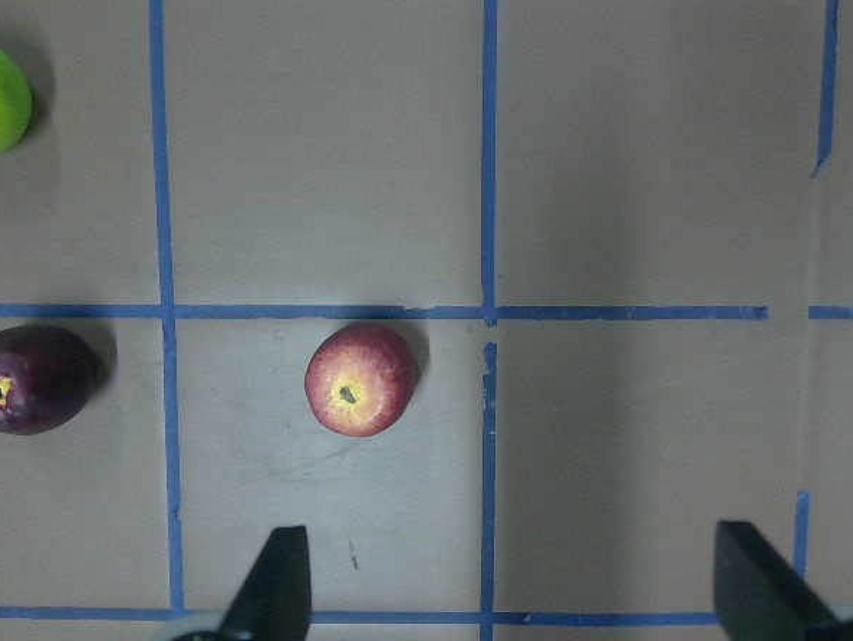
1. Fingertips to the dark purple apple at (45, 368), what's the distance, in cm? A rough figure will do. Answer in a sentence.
Measured from the fingertips, the dark purple apple at (45, 368) is 41 cm away.
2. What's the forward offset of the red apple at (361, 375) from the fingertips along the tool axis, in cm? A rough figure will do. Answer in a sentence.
Ignoring sideways offset, the red apple at (361, 375) is ahead of the fingertips along the gripper's axis by 28 cm.
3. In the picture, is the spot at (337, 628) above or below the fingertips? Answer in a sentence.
In the picture, the spot at (337, 628) is below the fingertips.
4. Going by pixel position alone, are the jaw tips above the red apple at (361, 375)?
No.
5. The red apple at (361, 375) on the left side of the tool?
Yes.
